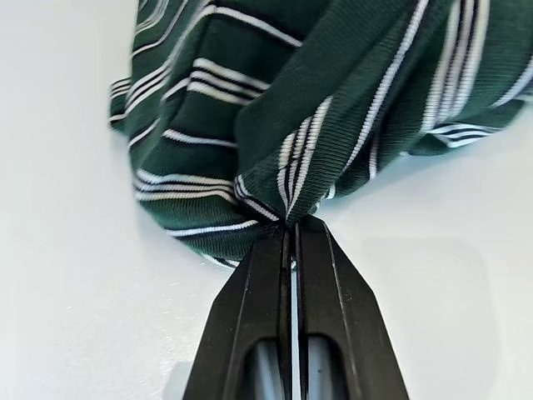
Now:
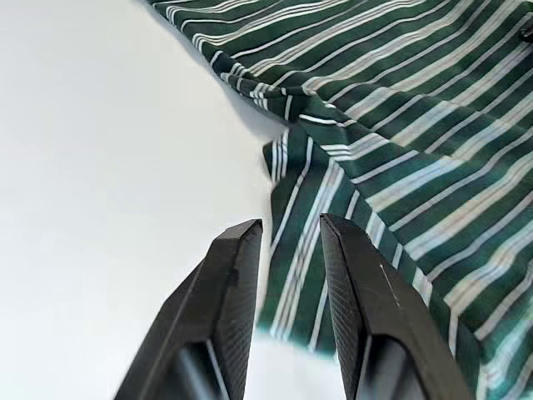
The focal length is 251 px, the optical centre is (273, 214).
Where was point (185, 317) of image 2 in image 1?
on the gripper
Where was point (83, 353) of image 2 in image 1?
out of view
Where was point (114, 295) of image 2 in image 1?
out of view
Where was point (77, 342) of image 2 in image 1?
out of view
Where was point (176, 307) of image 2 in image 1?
on the gripper
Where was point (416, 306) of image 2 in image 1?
on the gripper
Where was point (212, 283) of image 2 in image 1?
on the gripper
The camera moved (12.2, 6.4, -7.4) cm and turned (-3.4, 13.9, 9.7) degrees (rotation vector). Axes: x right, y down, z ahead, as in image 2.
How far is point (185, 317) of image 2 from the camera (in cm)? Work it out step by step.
In image 1: it moves with the camera, so can't triangulate
Depth by eye ≈ 5.6 cm
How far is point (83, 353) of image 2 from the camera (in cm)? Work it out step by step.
In image 1: out of view, so can't triangulate
Depth by eye ≈ 15.8 cm
